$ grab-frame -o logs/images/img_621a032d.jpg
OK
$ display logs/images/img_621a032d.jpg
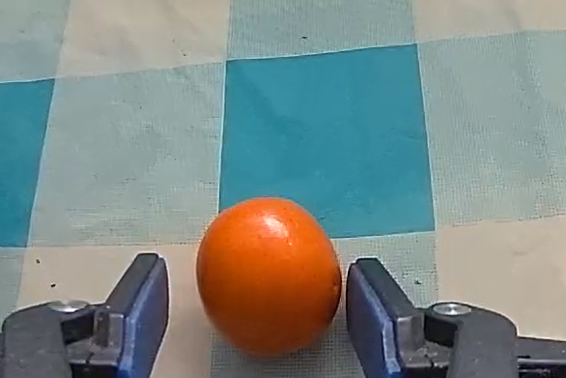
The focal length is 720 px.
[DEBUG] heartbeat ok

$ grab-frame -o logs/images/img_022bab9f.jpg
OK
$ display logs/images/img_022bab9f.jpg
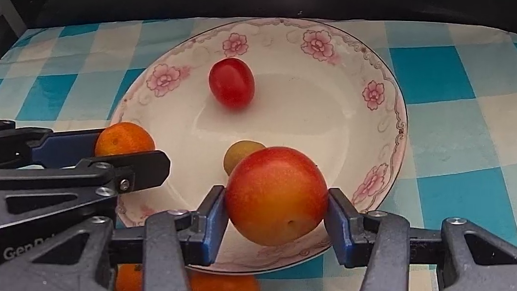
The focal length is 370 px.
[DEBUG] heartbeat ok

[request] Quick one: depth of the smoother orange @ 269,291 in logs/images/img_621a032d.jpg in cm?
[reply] 13.1 centimetres.
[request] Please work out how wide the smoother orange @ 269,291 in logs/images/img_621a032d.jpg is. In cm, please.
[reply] 2.8 centimetres.
